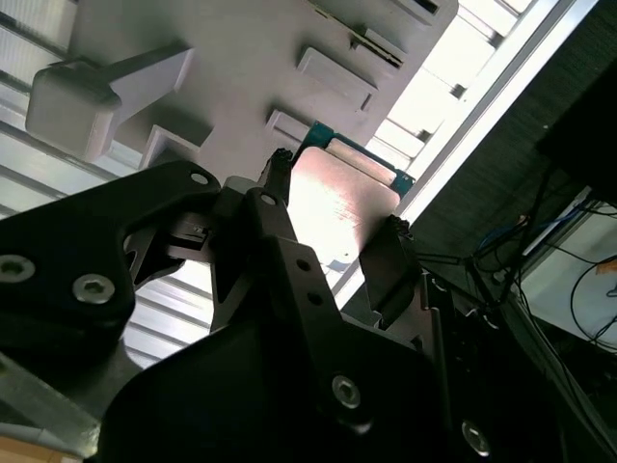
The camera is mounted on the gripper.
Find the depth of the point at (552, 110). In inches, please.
Roughly 43.1 inches
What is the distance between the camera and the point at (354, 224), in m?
Roughly 0.151 metres
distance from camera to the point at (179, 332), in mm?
Roughly 414 millimetres
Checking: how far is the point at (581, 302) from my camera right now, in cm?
Roughly 131.3 centimetres
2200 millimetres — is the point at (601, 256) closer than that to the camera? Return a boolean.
True
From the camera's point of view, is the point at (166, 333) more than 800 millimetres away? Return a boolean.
False
